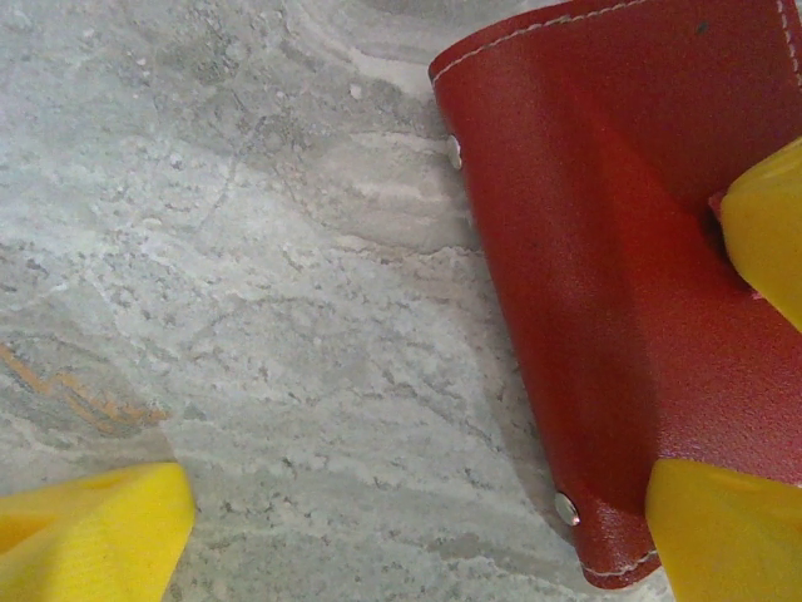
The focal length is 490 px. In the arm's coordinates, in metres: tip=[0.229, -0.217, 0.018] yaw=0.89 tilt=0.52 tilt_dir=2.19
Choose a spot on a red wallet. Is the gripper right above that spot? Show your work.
Red wallet: pixel (599, 116)
Where the gripper would land: (409, 477)
Offset right in the picture ≈ 0.031 m
Offset up in the picture ≈ 0.068 m
Picture right, in the arm's axes = (cos(yaw), sin(yaw)) = (cos(0.89), sin(0.89)) = (0.629, 0.777)
Picture up, in the arm's axes = (-sin(yaw), cos(yaw)) = (-0.777, 0.629)
Move = offset right * picture right + offset up * picture up = 0.031 * (0.629, 0.777) + 0.068 * (-0.777, 0.629) = (-0.033, 0.067) m
Goal = tip + move = (0.229, -0.217) + (-0.033, 0.067) = (0.196, -0.150) m
Length of the move = sqrt((-0.033)^2 + 0.067^2) = 0.075 m
Lined up (within 0.02 m)? 0.075 >= 0.02, so no
